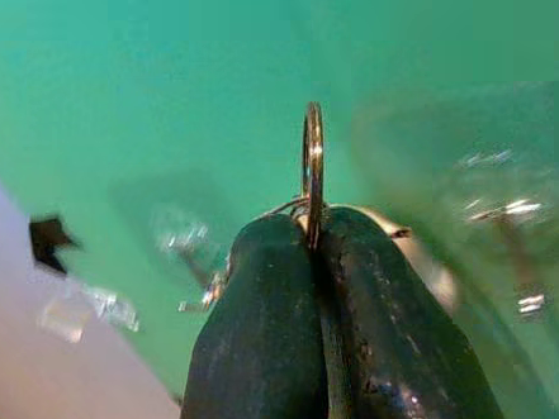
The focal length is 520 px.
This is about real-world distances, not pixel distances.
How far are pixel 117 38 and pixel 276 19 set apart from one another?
4.6 cm

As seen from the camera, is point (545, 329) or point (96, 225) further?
point (96, 225)

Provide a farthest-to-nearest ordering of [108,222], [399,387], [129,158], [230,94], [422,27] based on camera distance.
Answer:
[108,222] → [129,158] → [230,94] → [422,27] → [399,387]

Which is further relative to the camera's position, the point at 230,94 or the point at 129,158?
the point at 129,158

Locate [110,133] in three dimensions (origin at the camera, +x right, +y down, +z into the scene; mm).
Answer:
(-51, -23, 153)

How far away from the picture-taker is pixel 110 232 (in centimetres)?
19.5

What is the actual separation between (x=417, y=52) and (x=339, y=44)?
16 millimetres

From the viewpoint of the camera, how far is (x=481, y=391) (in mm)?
62

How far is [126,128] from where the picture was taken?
0.486 ft

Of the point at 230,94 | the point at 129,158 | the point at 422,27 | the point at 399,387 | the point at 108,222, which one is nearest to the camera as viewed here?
the point at 399,387

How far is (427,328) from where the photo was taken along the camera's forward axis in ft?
0.22

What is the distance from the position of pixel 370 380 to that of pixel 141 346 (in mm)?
222

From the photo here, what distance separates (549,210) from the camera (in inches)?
4.07

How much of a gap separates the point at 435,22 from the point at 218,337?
6.4 cm

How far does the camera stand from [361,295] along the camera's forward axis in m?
0.07

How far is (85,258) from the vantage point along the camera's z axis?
224mm

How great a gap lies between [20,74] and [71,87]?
21 millimetres

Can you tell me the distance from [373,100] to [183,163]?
0.06m

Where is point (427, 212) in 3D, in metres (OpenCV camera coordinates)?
(0.034, 0.000, 0.118)

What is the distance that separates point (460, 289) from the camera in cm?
13.0

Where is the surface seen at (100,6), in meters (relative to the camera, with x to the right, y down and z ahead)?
(-0.044, -0.050, 0.122)

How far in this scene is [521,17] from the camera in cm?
8.1

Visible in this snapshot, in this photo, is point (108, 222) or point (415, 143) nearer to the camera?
point (415, 143)
